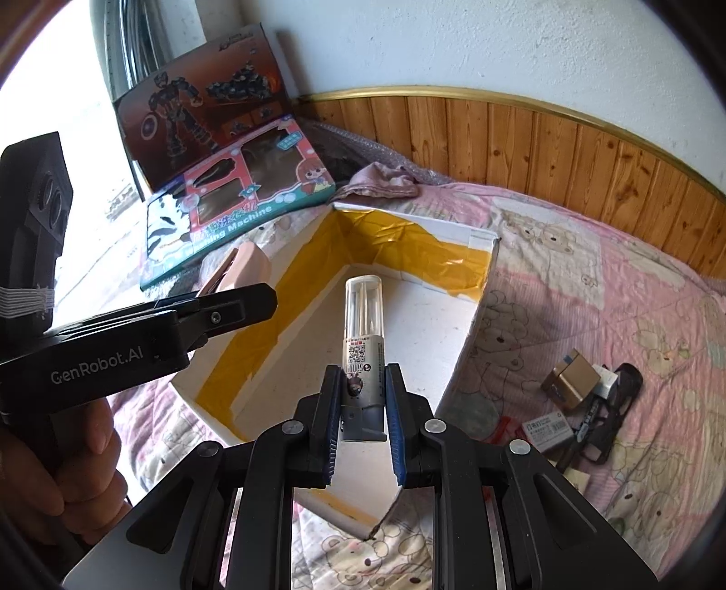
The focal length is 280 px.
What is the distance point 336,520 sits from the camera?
0.433ft

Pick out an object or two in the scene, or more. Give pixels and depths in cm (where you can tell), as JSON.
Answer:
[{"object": "black clip", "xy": [613, 409]}, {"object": "gold cube", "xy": [574, 379], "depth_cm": 22.6}, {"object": "pink stapler", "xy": [246, 268], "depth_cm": 14.6}, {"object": "small white carton", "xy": [548, 430], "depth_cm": 21.5}, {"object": "glue pen", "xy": [363, 327], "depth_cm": 13.1}]

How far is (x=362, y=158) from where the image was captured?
64.8 centimetres

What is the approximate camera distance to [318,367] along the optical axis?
0.35m

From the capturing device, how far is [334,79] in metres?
0.54

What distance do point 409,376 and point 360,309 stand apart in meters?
0.21

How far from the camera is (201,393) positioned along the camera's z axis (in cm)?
26.0

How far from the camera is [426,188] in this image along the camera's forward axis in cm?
59.8

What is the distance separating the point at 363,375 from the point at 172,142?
2.575 feet

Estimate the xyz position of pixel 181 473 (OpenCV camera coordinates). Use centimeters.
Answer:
(-4.5, 4.3, 5.0)

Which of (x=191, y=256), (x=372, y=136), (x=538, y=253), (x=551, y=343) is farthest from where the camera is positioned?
(x=372, y=136)

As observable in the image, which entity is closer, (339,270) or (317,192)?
(339,270)

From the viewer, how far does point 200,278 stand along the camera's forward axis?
0.50 metres

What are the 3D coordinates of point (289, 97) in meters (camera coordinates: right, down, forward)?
(-0.186, -0.544, 0.587)

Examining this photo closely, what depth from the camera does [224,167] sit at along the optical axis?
576 mm

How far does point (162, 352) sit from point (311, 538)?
26.6cm

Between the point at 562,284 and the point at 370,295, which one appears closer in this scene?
the point at 370,295

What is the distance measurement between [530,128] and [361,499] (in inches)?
25.54
